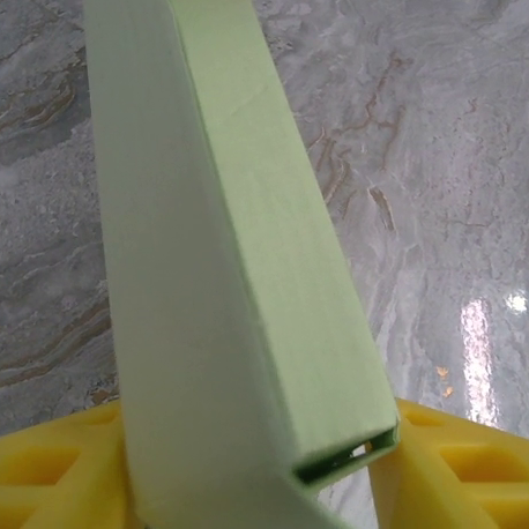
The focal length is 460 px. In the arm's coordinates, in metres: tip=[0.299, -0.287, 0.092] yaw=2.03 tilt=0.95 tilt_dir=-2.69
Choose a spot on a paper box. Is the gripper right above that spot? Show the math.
Paper box: at (214, 240)
Spot straight below the gripper: (260, 423)
Error right in the image ≈ -0.008 m
Error up in the image ≈ 0.023 m
Image right, in the arm's axes = (cos(yaw), sin(yaw)) = (cos(2.03), sin(2.03)) = (-0.443, 0.896)
Image up, in the arm's axes = (-sin(yaw), cos(yaw)) = (-0.896, -0.443)
Move = error right × image right + error up × image up = -0.008 × (-0.443, 0.896) + 0.023 × (-0.896, -0.443) = (-0.017, -0.017) m
New position = tip + move = (0.299, -0.287) + (-0.017, -0.017) = (0.282, -0.304) m
Length of the move = √((-0.017)² + (-0.017)²) = 0.024 m
Lined up (within 0.02 m)? 0.024 ≥ 0.02, so no
